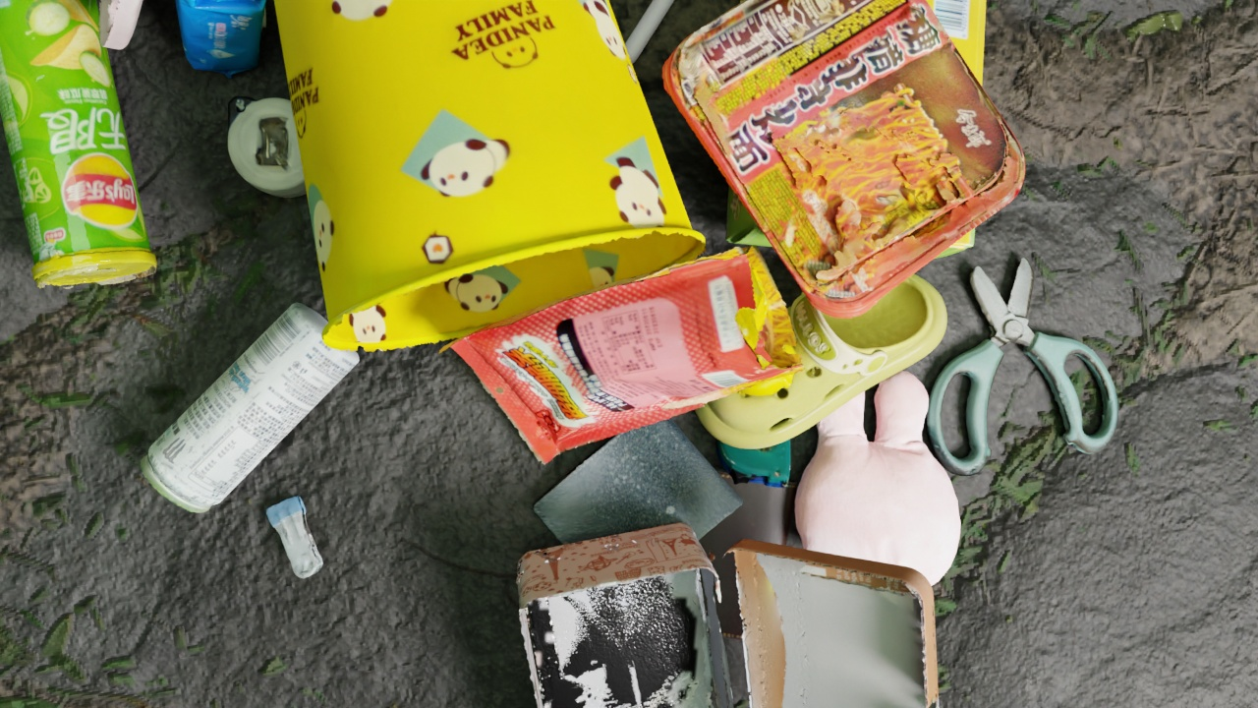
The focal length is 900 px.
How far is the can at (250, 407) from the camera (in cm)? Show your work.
Edges: (154, 489), (325, 319)
True size ~ 16.1 cm
Size in pixels = sqrt((325 - 154)**2 + (489 - 319)**2) = 241 px
Depth = focal length * true size / size in pixels = 900 * 16.1 / 241 = 60.1 cm
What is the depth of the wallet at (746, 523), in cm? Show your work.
Edges: (794, 484), (719, 617)
True size ~ 11.1 cm
Size in pixels = sqrt((794 - 719)**2 + (617 - 484)**2) = 153 px
Depth = focal length * true size / size in pixels = 900 * 11.1 / 153 = 65.3 cm
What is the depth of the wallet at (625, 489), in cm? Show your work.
Edges: (558, 540), (685, 435)
True size ~ 11.8 cm
Size in pixels = sqrt((685 - 558)**2 + (540 - 435)**2) = 165 px
Depth = focal length * true size / size in pixels = 900 * 11.8 / 165 = 64.4 cm
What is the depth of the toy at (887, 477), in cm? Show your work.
Edges: (900, 372), (902, 567)
True size ~ 14.0 cm
Size in pixels = sqrt((902 - 900)**2 + (567 - 372)**2) = 195 px
Depth = focal length * true size / size in pixels = 900 * 14.0 / 195 = 64.6 cm
